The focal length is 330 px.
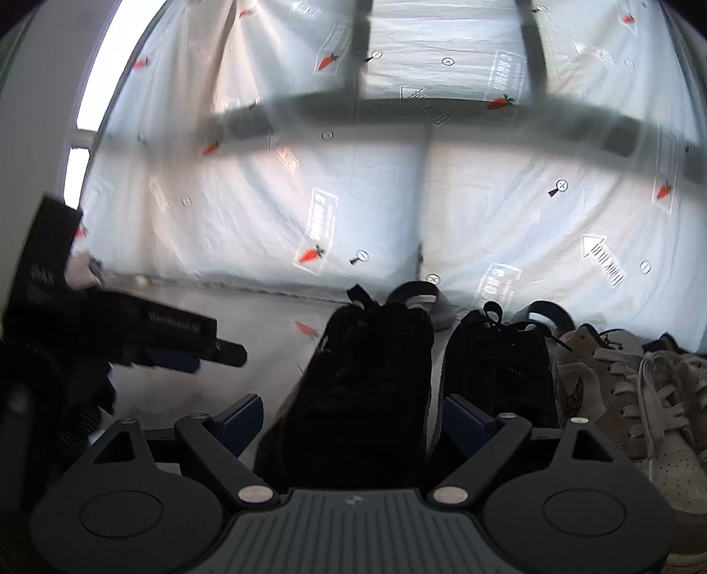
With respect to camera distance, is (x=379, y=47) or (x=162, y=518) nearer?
(x=162, y=518)

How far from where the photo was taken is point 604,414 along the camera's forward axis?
0.149 meters

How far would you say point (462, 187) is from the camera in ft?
2.137

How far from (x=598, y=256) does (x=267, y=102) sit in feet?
3.126

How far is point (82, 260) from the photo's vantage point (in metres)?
0.679

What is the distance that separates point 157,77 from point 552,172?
119.6 cm

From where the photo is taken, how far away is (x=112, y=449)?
0.067 m

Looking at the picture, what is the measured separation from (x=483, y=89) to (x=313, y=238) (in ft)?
1.896

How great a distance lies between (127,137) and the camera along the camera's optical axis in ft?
2.400

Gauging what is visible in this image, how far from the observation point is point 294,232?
0.846 meters

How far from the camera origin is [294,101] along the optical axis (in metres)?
0.752

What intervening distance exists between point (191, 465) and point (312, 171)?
0.816 meters

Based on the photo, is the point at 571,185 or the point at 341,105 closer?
the point at 571,185

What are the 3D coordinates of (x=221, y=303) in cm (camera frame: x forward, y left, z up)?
(67.0, 28.3, 3.7)

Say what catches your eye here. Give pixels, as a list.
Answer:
- black sneaker (358, 389)

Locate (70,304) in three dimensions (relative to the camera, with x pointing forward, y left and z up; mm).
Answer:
(129, 152, 9)

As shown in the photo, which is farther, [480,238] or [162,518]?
[480,238]

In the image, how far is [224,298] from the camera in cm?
73.0
